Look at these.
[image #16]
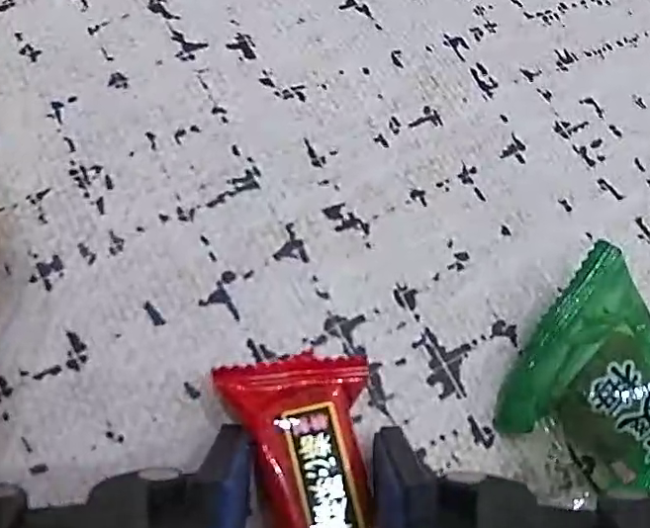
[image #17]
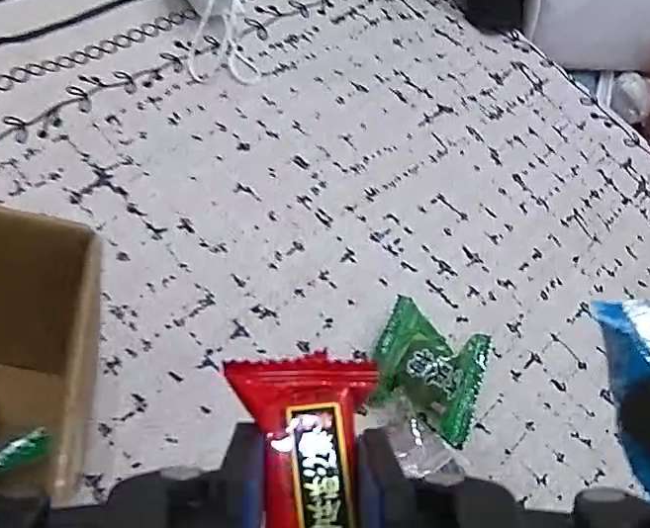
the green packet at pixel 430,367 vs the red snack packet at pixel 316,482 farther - The green packet.
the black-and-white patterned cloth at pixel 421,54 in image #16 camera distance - 22.2 cm.
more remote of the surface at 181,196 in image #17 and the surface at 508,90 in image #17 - The surface at 508,90 in image #17.
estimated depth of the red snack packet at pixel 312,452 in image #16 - 14.5 cm.
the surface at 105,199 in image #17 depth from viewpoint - 36.2 cm.
